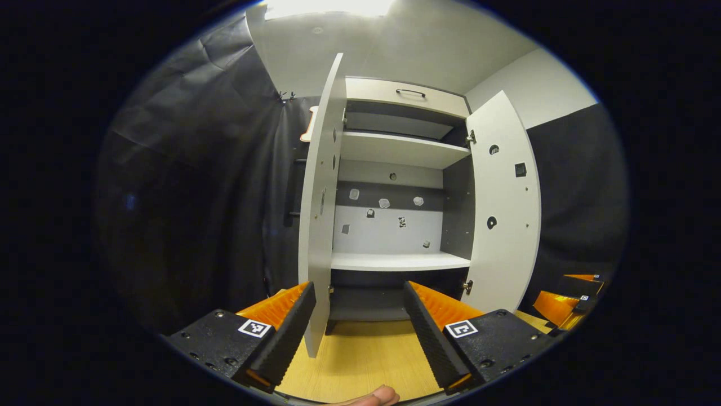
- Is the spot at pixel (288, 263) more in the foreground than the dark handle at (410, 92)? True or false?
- False.
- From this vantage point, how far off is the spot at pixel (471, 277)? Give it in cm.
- 44.9 cm or so.
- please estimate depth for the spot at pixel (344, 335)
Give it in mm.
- Approximately 485 mm.
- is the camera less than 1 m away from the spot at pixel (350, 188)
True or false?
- True.
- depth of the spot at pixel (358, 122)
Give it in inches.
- It's roughly 26.5 in from the lens.
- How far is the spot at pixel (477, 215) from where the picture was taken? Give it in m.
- Close to 0.473 m.
